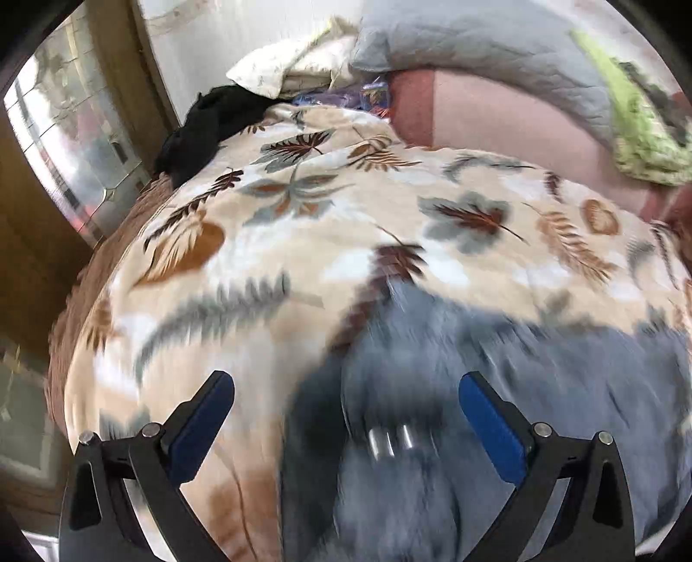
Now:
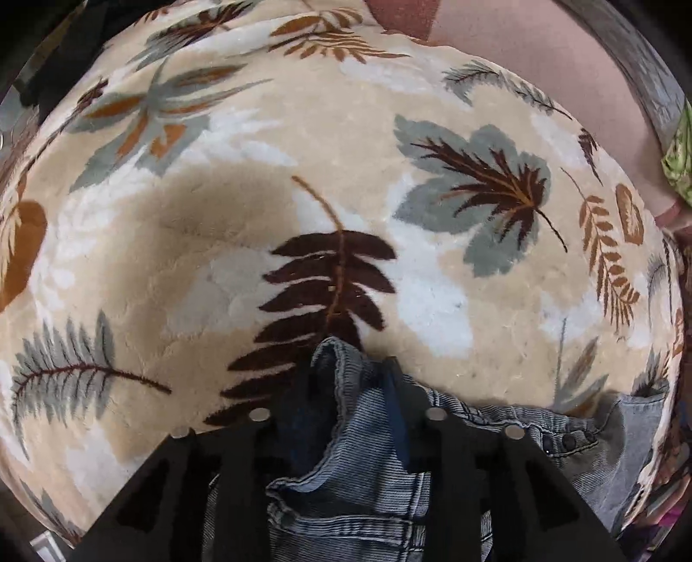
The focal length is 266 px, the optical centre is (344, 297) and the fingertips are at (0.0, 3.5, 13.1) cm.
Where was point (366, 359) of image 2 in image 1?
[419, 289]
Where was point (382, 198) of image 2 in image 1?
[415, 230]
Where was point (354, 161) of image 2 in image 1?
[401, 218]
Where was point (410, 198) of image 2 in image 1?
[428, 229]
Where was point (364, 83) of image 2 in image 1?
[399, 183]
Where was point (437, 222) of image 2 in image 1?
[443, 237]
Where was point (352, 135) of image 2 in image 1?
[398, 207]
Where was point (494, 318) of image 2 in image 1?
[481, 274]
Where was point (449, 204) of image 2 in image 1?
[447, 229]
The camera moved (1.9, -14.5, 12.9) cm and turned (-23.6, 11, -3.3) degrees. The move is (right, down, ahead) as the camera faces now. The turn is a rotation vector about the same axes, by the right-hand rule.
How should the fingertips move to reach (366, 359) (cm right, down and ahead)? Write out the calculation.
Match in image 1: (419, 289)
Lens distortion: small
With the camera's turn undone = (419, 289) rotated by (23.6, -11, 3.3) degrees = (374, 177)
Parallax in y = 177 − 359 = -182 px
Pixels from centre = 177 − 297 = -120 px
Depth = (focal length × move down − pixels from centre × move ahead) ÷ parallax = (266 × (-14.5) − (-120) × 12.9) ÷ (-182) = (-3857 − (-1548)) ÷ (-182) = -2309 ÷ (-182) = 12.7 cm
Right of the camera = (x − centre x) × depth ÷ focal length = (366 − 344) × 12.7 ÷ 266 = 1.1 cm
Down from the camera = (y − centre y) × depth ÷ focal length = (359 − 297) × 12.7 ÷ 266 = 3.0 cm
Offset = (right, down, depth) − fingertips = (1.1, 3.0, 12.7) − (0.0, 3.5, 13.1) = (1.1, -0.5, -0.4) cm
Would the fingertips close on that exact spot? yes
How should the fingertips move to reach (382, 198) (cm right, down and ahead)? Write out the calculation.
Match in image 1: (415, 230)
Lens distortion: small
With the camera's turn undone = (415, 230) rotated by (23.6, -11, 3.3) degrees = (379, 101)
Parallax in y = 101 − 198 = -97 px
Pixels from centre = 101 − 297 = -196 px
Depth = (focal length × move down − pixels from centre × move ahead) ÷ parallax = (266 × (-14.5) − (-196) × 12.9) ÷ (-97) = (-3857 − (-2528.4)) ÷ (-97) = -1328.6 ÷ (-97) = 13.7 cm
Right of the camera ≈ 2.1 cm
Down from the camera ≈ -5.4 cm
Offset = (right, down, depth) − fingertips = (2.1, -5.4, 13.7) − (0.0, 3.5, 13.1) = (2.1, -8.9, 0.6) cm
Would the fingertips close on that exact spot? no
